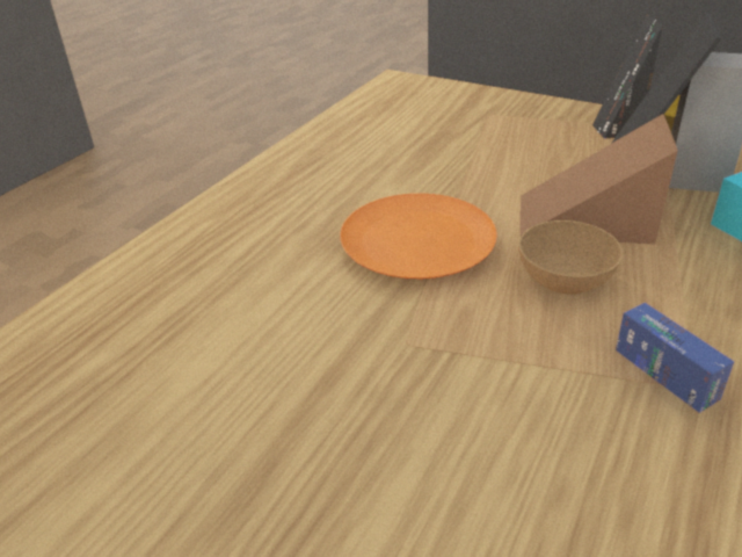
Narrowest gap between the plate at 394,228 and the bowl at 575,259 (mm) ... 32
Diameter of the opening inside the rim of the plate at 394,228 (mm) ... 161
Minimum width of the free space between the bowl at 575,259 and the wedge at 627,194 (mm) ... 21
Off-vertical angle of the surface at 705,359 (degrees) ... 89
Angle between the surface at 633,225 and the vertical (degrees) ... 0
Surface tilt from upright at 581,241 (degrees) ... 30
